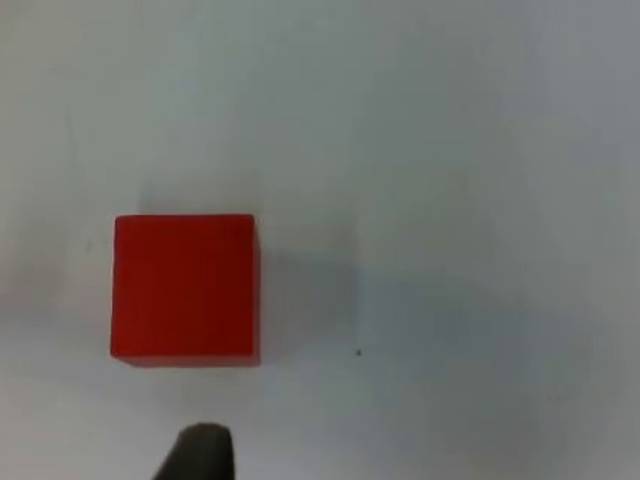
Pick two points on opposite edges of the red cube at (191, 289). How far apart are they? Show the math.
Actual size ≈ 4.9 cm
Opposite edges: (112, 289), (260, 289)
Size in the image = 260 − 112 = 148 px
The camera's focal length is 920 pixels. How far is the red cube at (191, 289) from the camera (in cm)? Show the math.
Depth = focal length × actual size / size in the image = 920 × 4.9 / 148 = 30.5 cm
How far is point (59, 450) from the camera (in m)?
0.343
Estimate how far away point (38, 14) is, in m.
0.385
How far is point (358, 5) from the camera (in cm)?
38.0
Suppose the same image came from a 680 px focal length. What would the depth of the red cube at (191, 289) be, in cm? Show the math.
Depth = focal length × actual size / size in the image = 680 × 4.9 / 148 = 22.5 cm
